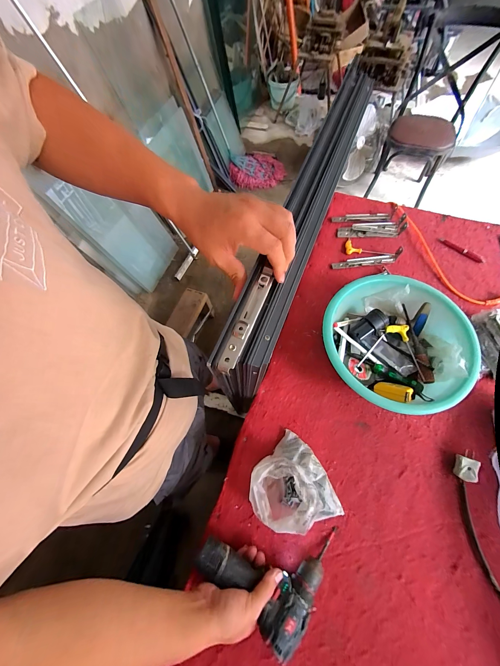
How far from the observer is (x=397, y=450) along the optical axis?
1.762 feet

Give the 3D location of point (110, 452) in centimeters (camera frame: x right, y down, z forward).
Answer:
(-15.9, 13.7, 27.8)

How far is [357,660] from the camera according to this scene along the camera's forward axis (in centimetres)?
42.2

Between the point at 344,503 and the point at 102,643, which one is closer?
the point at 102,643

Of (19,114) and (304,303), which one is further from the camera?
(304,303)

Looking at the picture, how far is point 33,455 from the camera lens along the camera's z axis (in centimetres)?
19.7

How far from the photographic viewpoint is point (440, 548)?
470mm

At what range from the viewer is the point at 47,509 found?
220mm

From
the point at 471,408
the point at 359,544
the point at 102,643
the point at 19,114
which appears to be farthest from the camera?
the point at 471,408

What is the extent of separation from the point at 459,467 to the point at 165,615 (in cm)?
59.2

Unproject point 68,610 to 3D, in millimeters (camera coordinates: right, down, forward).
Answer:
(-208, 320, 280)

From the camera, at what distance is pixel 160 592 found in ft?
1.19

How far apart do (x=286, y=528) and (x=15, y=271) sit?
0.54 m

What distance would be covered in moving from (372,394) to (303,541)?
0.32 m

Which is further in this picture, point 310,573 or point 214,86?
point 214,86

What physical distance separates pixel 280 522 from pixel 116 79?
209.7 centimetres

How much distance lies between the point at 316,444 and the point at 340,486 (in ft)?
0.31

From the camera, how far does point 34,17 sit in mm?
1030

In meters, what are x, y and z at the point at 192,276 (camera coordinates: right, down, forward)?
(-0.437, -0.430, 1.853)

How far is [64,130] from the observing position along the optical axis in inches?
11.38

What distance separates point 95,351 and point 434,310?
2.292 feet

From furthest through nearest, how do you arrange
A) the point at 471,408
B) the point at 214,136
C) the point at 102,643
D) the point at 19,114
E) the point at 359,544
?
the point at 214,136
the point at 471,408
the point at 359,544
the point at 102,643
the point at 19,114

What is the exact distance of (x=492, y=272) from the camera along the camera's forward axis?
0.71 m
